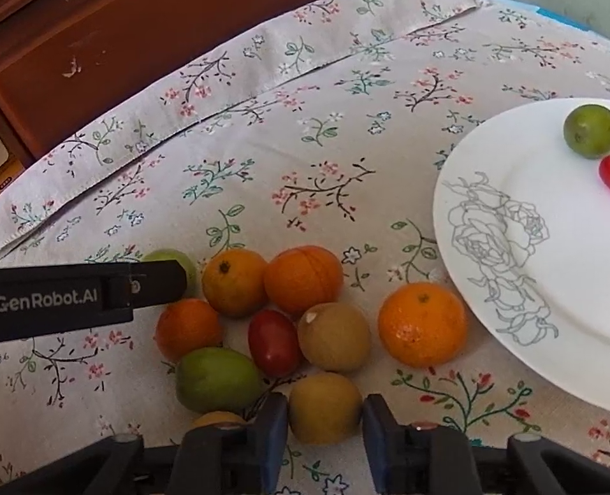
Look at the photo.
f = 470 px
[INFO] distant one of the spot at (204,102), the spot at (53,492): spot at (204,102)
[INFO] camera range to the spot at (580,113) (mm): 219
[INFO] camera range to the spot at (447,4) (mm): 391
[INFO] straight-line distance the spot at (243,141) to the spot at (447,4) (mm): 247
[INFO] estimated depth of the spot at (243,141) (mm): 313
